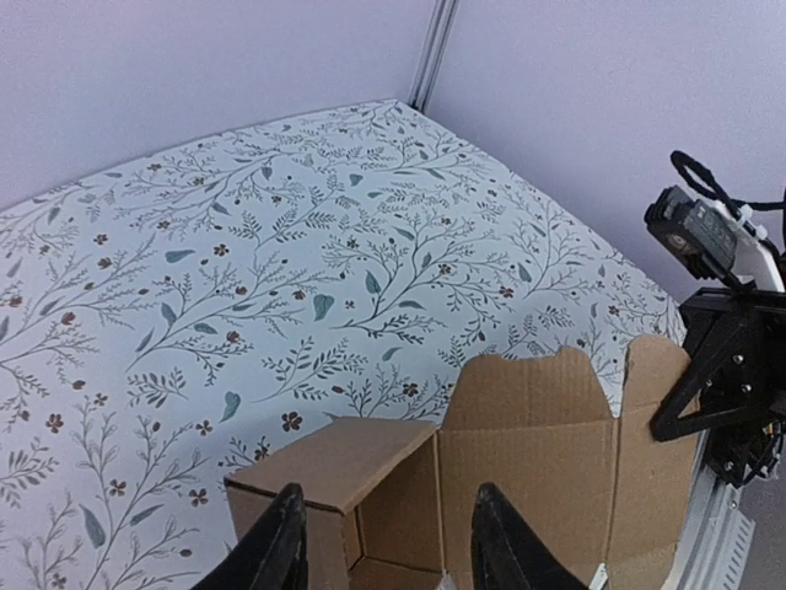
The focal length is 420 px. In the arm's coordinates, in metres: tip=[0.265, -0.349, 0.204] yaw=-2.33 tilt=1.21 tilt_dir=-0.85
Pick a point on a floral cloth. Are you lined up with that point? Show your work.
Floral cloth: pixel (233, 289)
Going straight down, the gripper lands at: (319, 570)
Gap right in the picture: about -0.105 m
Gap up in the picture: about 0.235 m
Picture right, in the arm's axes = (cos(yaw), sin(yaw)) = (cos(-2.33), sin(-2.33)) = (-0.688, -0.725)
Picture up, in the arm's axes = (-sin(yaw), cos(yaw)) = (0.725, -0.688)
Move = gap right * picture right + gap up * picture up = -0.105 * (-0.688, -0.725) + 0.235 * (0.725, -0.688) = (0.243, -0.086) m
Target = tip + move = (0.265, -0.349) + (0.243, -0.086) = (0.508, -0.435) m
Length of the move = sqrt(0.243^2 + (-0.086)^2) = 0.258 m
Lined up (within 0.02 m)? 0.258 >= 0.02, so no
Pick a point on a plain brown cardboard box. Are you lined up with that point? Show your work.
Plain brown cardboard box: pixel (602, 491)
Going straight down, the gripper lands at: (319, 570)
Gap right in the picture: about 0.139 m
Gap up in the picture: about 0.026 m
Picture right, in the arm's axes = (cos(yaw), sin(yaw)) = (cos(-2.33), sin(-2.33)) = (-0.688, -0.725)
Picture up, in the arm's axes = (-sin(yaw), cos(yaw)) = (0.725, -0.688)
Move = gap right * picture right + gap up * picture up = 0.139 * (-0.688, -0.725) + 0.026 * (0.725, -0.688) = (-0.077, -0.119) m
Target = tip + move = (0.265, -0.349) + (-0.077, -0.119) = (0.188, -0.468) m
Length of the move = sqrt((-0.077)^2 + (-0.119)^2) = 0.142 m
Lined up (within 0.02 m)? 0.142 >= 0.02, so no
